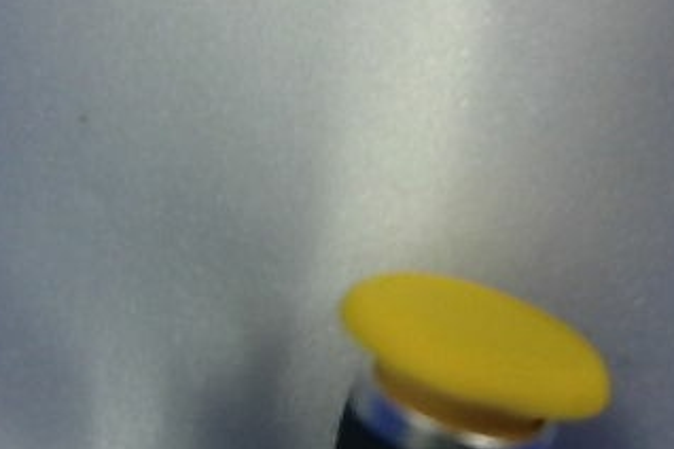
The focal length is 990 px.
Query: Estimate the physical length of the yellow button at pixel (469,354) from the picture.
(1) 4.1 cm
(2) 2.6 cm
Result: 1
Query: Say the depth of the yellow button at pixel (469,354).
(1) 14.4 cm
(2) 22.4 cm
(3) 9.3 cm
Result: 1
